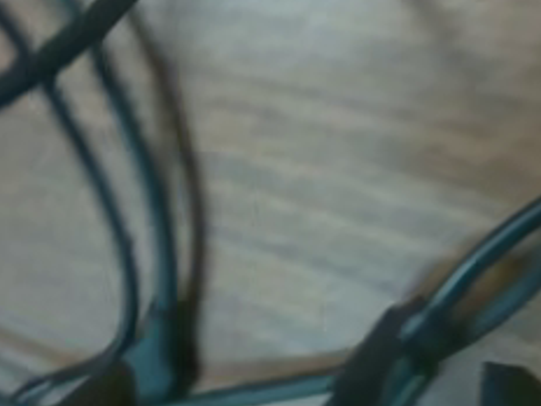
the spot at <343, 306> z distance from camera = 13 centimeters
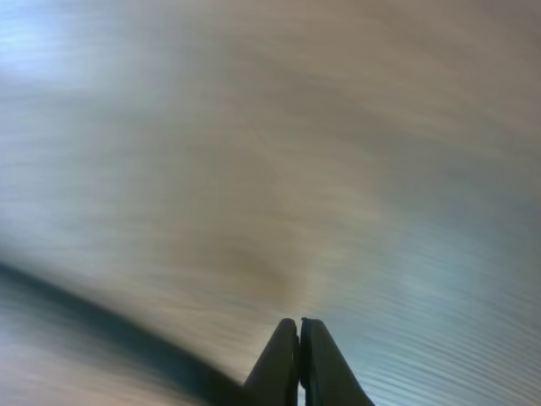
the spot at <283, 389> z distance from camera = 6 centimeters
